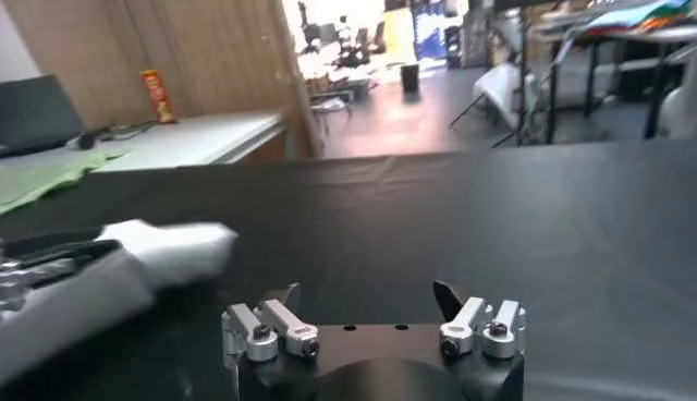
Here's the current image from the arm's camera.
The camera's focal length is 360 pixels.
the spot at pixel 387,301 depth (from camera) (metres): 0.32
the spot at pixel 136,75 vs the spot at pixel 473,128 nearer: spot at pixel 136,75
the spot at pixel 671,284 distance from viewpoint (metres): 0.28
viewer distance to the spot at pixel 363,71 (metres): 5.92
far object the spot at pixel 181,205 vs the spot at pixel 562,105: spot at pixel 562,105
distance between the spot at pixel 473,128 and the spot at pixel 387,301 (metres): 3.17
